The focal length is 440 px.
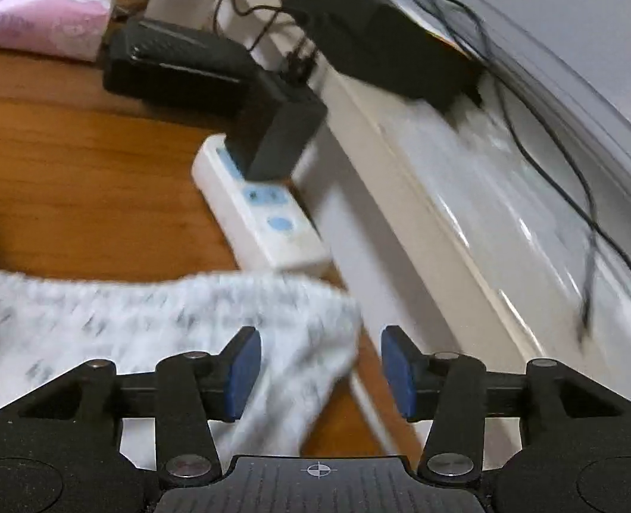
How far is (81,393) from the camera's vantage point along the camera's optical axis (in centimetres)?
8.1

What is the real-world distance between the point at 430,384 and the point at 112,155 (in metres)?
0.272

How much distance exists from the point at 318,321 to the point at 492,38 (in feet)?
0.780

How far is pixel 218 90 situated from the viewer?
1.192ft

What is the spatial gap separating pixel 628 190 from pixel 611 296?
63 mm

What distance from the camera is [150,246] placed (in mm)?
256

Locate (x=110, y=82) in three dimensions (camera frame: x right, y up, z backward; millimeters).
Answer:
(-171, 141, -321)

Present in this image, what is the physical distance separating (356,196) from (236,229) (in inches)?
3.47

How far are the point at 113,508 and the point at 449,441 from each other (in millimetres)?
51

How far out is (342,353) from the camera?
0.802ft

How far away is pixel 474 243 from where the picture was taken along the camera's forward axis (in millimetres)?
205

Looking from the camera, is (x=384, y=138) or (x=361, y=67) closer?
(x=384, y=138)

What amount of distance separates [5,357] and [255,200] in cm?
18.1

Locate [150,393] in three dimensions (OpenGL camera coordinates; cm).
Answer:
(-3.4, -2.9, -8.5)

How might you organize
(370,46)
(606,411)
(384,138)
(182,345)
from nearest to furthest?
1. (606,411)
2. (182,345)
3. (384,138)
4. (370,46)

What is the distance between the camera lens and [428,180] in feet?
0.730

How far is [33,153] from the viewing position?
0.248 m

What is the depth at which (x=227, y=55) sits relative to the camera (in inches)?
13.58

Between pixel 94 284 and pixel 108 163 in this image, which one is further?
pixel 108 163

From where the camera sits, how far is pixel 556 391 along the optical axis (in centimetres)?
7.7

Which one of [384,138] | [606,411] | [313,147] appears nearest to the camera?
[606,411]

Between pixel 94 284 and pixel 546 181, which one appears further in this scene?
pixel 546 181

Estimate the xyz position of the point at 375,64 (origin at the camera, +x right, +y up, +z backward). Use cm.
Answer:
(4.1, 13.3, -28.8)
